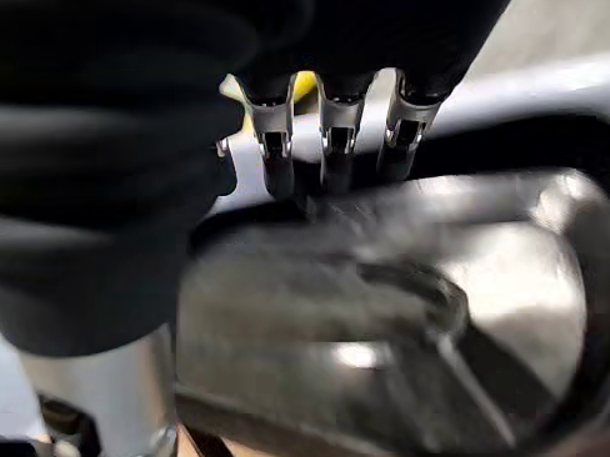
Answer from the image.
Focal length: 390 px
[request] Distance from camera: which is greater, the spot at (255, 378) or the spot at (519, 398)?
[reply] the spot at (255, 378)
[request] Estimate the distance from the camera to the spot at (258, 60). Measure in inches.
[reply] 3.0 inches
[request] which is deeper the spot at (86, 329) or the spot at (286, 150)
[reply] the spot at (286, 150)
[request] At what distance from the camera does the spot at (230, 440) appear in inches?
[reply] 5.6 inches
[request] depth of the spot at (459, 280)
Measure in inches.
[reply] 6.5 inches
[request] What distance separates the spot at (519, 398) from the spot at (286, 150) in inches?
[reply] 4.6 inches
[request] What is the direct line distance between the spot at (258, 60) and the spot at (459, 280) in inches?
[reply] 5.0 inches
